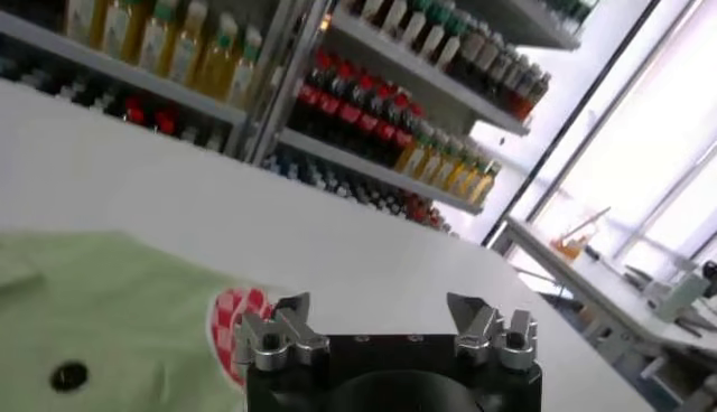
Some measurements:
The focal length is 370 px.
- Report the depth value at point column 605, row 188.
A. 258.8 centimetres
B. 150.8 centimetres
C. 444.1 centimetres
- A. 258.8 centimetres
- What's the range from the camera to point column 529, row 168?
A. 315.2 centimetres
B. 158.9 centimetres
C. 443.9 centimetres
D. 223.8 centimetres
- D. 223.8 centimetres
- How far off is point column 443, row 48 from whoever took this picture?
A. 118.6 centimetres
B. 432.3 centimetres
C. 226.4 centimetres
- A. 118.6 centimetres
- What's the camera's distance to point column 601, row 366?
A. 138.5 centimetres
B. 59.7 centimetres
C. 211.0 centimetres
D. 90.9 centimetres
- B. 59.7 centimetres
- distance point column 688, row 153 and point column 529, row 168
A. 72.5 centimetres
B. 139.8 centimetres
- B. 139.8 centimetres
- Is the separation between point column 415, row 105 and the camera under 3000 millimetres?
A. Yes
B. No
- A. Yes
